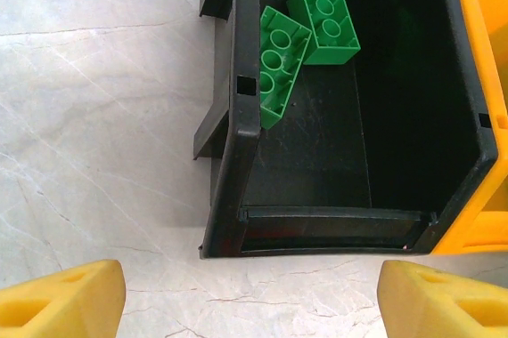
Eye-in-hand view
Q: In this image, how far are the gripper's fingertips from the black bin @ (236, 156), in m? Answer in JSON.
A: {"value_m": 0.041}
